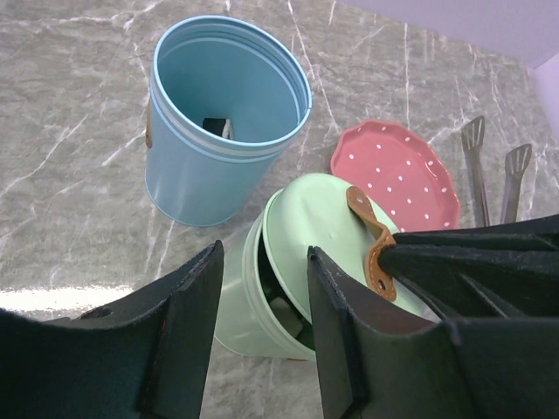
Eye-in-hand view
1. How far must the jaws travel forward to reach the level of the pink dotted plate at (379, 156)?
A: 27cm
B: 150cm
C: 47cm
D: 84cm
A: 27cm
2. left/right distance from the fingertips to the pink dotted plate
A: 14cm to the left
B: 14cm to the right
B: 14cm to the right
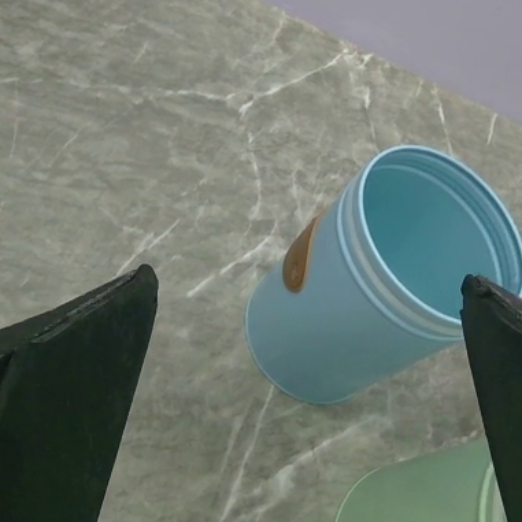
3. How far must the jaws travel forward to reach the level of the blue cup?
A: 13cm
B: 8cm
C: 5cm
C: 5cm
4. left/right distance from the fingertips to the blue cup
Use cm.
2cm to the right
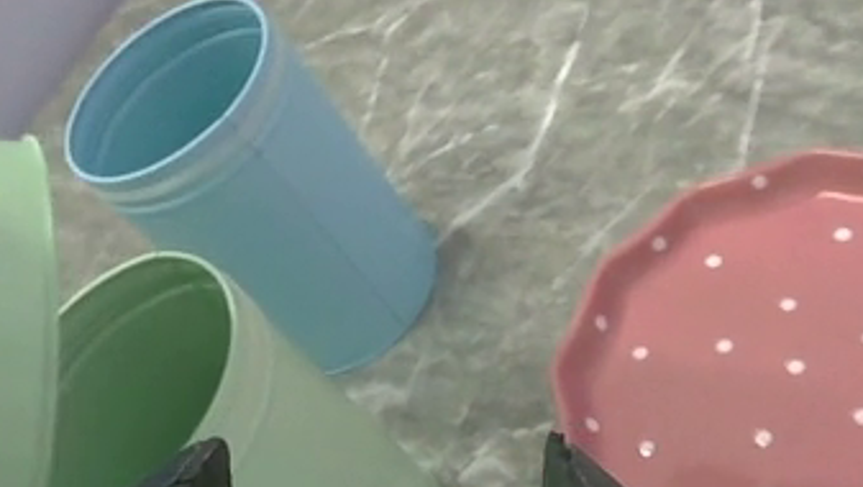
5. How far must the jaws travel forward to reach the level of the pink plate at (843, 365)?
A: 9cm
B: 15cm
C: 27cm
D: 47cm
B: 15cm
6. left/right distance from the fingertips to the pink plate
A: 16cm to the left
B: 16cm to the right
B: 16cm to the right
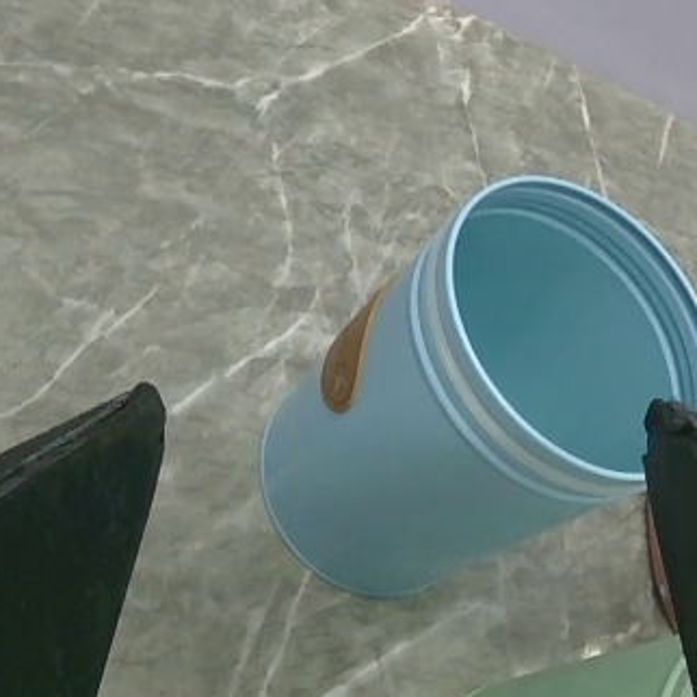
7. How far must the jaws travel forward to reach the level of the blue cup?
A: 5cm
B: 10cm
A: 5cm
